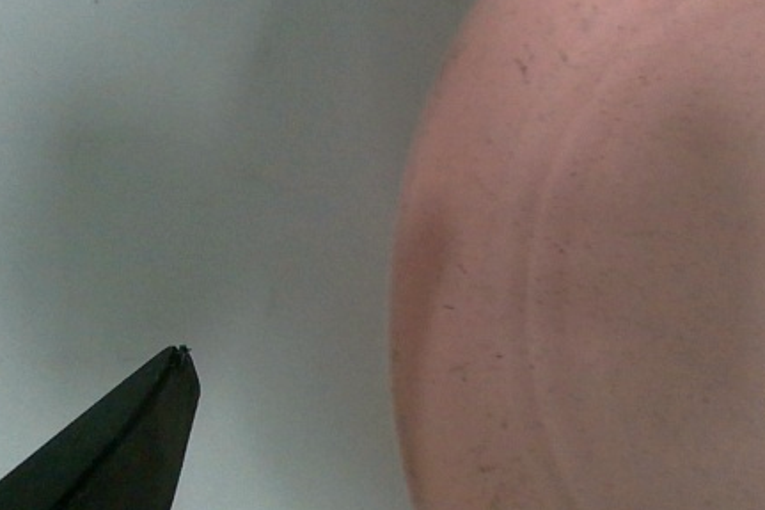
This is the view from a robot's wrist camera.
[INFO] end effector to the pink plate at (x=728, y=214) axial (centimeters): 5.6
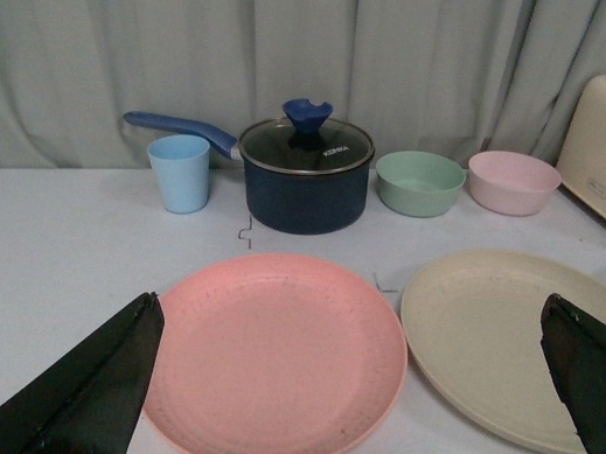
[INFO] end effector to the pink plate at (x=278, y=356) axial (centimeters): 21.5
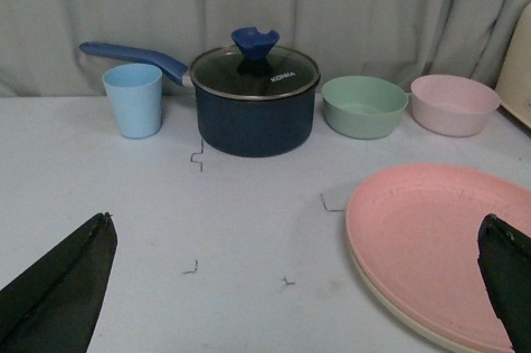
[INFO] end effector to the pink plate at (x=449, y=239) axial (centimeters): 24.2
